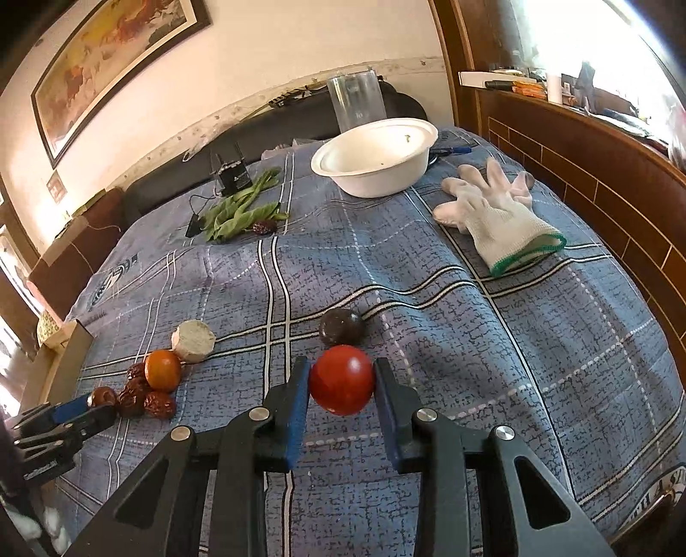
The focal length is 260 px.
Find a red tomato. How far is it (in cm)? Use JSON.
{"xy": [341, 378], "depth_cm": 10.1}
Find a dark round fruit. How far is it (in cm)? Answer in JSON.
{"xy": [341, 325], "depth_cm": 14.9}
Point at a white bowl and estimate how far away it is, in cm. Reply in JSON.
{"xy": [377, 151], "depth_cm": 30.4}
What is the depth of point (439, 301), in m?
0.146
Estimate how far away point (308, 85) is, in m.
1.038
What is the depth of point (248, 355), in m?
0.171
